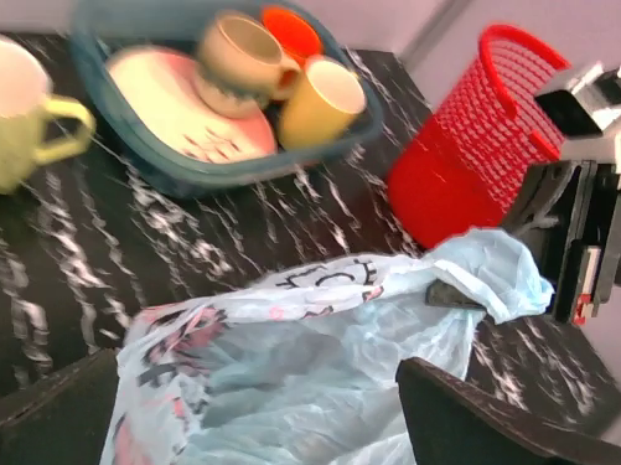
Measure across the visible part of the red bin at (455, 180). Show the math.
Physical span ≈ 30.1 cm
Edges: (420, 244), (551, 48)
Apparent span = √((551 - 420)² + (244 - 48)²) = 236 px
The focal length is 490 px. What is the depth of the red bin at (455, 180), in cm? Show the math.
Distance from the camera = focal length · physical span / apparent span = 490 · 30.1 / 236 = 62.5 cm
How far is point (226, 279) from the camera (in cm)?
51.1
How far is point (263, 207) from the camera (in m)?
0.580
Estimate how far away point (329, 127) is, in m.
0.584
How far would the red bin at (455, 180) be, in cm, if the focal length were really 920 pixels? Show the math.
Distance from the camera = focal length · physical span / apparent span = 920 · 30.1 / 236 = 117.3 cm
